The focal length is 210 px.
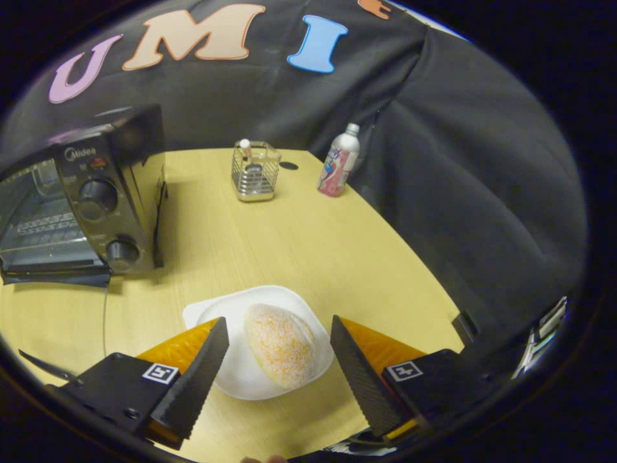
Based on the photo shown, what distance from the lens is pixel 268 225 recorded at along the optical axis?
354 mm

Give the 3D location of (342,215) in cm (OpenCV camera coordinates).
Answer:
(7.4, -4.0, 44.5)

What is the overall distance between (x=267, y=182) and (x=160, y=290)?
0.289m

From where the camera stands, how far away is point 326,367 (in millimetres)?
194

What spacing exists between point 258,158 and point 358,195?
301mm

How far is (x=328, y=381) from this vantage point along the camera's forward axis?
0.600 feet

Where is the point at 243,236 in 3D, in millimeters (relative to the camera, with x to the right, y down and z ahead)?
(-101, 8, 318)

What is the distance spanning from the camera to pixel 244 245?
305 millimetres

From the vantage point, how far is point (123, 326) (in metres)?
0.144

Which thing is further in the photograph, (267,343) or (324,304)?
(324,304)

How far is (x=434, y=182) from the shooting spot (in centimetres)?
65.6

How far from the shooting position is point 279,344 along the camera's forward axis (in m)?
0.150

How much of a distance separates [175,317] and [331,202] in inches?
15.71

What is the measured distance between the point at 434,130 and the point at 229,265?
2.672ft

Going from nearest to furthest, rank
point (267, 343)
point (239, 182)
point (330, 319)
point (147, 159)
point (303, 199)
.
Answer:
point (267, 343) < point (147, 159) < point (330, 319) < point (239, 182) < point (303, 199)

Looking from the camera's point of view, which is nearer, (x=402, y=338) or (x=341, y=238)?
(x=402, y=338)

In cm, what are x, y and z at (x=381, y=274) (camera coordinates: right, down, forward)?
(12.8, 8.3, 34.3)

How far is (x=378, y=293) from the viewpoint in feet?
1.011

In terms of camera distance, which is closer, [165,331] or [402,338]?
[165,331]

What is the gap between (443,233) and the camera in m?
0.670

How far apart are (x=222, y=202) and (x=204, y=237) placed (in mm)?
108

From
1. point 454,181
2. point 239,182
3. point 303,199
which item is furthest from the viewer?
point 454,181

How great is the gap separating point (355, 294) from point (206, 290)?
0.680ft
